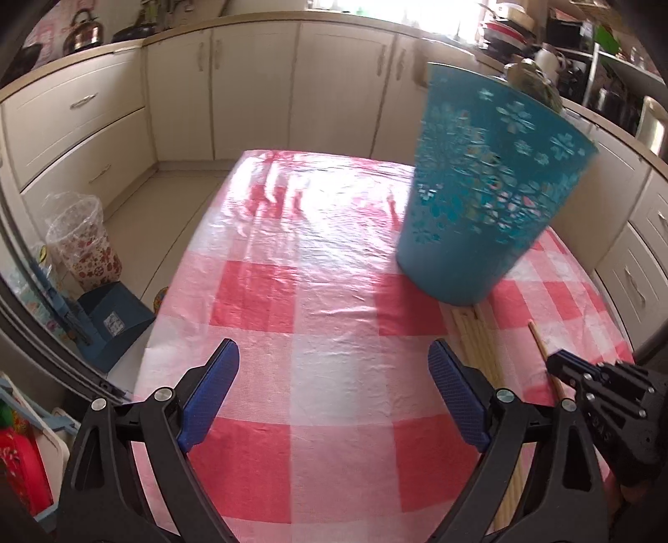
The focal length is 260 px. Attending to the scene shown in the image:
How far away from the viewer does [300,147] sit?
103.9cm

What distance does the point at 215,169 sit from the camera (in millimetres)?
1121

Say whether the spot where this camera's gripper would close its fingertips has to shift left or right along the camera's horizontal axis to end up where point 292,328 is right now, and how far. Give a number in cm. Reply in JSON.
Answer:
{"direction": "left", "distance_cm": 2.4}

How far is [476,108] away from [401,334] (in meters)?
0.145

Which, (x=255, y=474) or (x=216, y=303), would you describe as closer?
(x=255, y=474)

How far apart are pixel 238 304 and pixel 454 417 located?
0.463ft

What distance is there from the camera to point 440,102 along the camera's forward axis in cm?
11.5

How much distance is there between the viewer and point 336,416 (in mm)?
123

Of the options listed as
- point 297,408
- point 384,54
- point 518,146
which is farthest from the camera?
point 384,54

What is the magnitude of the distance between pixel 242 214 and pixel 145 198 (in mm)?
1115

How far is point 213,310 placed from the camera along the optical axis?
6.07 inches

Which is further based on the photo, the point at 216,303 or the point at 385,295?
the point at 385,295

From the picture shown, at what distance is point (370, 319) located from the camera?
17.1 cm

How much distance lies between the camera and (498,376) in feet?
0.481

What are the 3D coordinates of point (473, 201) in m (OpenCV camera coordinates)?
(0.080, -0.039, 0.126)

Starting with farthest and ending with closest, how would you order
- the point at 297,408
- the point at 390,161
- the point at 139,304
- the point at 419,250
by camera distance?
1. the point at 390,161
2. the point at 139,304
3. the point at 419,250
4. the point at 297,408

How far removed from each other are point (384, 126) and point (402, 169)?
2.485ft

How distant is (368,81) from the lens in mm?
801

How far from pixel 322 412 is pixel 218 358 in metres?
0.065

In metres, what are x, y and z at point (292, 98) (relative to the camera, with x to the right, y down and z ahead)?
(-0.163, -0.704, 0.871)

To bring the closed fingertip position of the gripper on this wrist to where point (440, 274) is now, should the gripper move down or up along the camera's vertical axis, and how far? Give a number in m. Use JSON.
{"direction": "up", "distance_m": 0.033}

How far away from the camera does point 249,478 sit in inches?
3.55

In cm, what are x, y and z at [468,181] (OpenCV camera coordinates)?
(7.6, -5.0, 12.2)

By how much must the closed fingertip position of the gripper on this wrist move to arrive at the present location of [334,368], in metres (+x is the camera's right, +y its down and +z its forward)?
(0.001, 0.022, 0.012)

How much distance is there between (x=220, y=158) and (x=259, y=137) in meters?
0.232

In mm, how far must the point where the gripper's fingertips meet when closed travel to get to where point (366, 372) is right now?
35

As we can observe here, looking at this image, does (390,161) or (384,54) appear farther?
(390,161)
